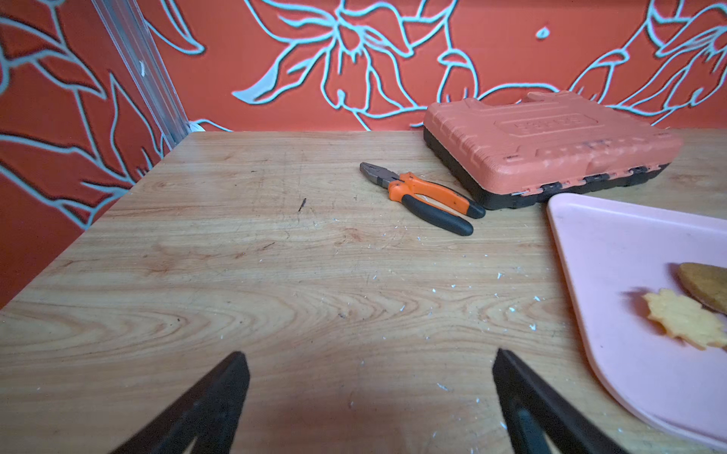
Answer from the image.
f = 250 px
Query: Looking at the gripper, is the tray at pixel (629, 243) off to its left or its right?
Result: right
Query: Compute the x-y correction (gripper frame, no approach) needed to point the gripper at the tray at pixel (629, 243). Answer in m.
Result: right: 0.267 meters and down: 0.049 meters
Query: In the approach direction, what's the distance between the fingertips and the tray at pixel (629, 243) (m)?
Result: roughly 0.158 meters
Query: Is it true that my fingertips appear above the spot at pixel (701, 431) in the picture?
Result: yes
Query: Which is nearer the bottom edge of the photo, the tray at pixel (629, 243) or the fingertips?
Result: the fingertips
